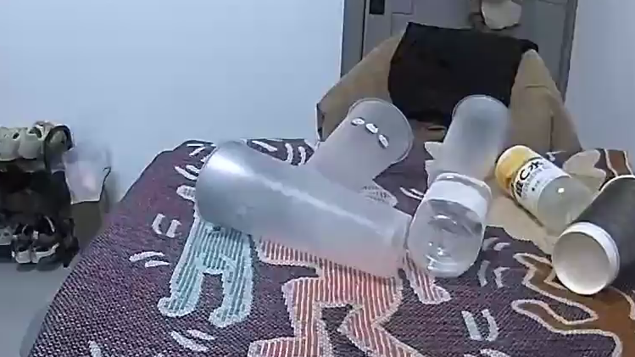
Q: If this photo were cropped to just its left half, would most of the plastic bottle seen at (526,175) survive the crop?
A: No.
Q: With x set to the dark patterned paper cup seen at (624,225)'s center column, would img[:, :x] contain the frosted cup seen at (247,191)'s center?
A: Yes.
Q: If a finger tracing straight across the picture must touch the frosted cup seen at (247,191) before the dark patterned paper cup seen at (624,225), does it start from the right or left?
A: Left.
